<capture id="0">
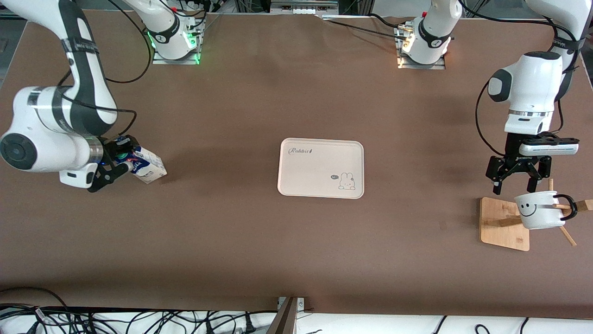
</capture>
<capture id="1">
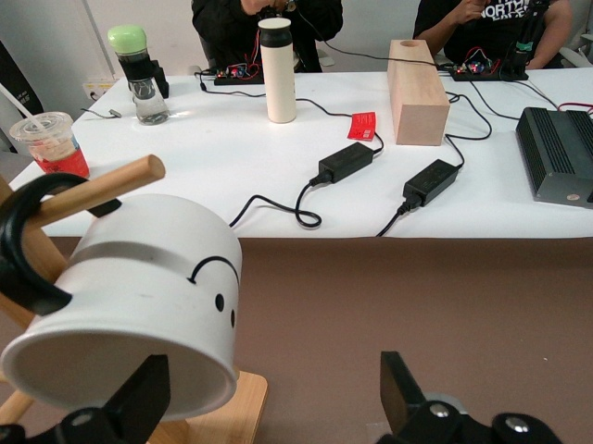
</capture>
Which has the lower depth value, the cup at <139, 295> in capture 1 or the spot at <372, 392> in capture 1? The cup at <139, 295> in capture 1.
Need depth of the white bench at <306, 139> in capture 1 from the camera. 79.7 cm.
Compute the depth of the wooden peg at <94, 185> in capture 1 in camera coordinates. 13.8 cm.
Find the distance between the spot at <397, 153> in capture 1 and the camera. 74.6 cm.
